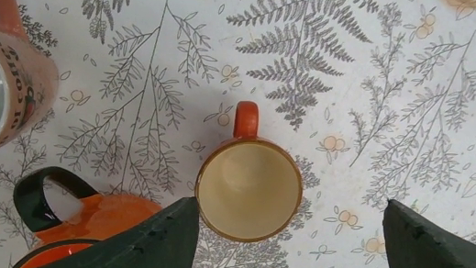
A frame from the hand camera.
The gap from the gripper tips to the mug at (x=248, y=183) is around 10.0 centimetres.
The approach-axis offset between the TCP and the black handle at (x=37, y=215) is 2.4 centimetres.
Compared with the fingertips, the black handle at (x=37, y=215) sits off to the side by 13.0 centimetres left.
